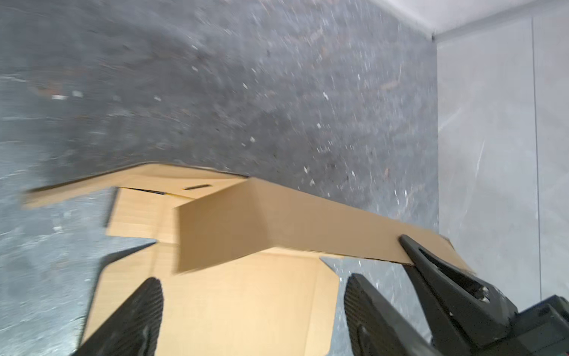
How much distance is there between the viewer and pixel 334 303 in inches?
18.84

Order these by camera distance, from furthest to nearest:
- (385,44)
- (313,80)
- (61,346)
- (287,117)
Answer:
(385,44)
(313,80)
(287,117)
(61,346)

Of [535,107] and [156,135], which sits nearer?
[156,135]

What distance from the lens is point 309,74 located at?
41.1 centimetres

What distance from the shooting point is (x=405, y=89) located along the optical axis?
0.623 m

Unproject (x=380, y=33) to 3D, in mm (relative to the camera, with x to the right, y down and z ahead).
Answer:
(203, -291, 543)

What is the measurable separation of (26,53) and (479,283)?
422mm

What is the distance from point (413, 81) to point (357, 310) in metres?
0.688

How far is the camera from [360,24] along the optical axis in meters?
0.498

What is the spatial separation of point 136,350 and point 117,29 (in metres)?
0.271

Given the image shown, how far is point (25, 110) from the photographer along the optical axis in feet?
0.623

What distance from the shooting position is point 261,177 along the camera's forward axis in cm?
36.0

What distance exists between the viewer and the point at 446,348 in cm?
20.7

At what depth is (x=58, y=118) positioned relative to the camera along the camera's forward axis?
20.5cm

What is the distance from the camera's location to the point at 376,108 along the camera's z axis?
545 millimetres

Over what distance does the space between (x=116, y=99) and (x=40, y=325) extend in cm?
20.1

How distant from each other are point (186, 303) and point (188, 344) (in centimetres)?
4.5

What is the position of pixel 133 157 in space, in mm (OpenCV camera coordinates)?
(-160, -20, 249)

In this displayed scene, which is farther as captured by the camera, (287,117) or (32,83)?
(287,117)

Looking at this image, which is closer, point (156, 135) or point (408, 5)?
point (156, 135)

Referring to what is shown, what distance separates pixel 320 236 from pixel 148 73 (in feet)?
0.774

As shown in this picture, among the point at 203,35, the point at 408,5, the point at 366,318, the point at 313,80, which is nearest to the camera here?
the point at 366,318

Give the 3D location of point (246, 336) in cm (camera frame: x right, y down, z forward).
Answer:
(-5.4, 19.6, 36.0)
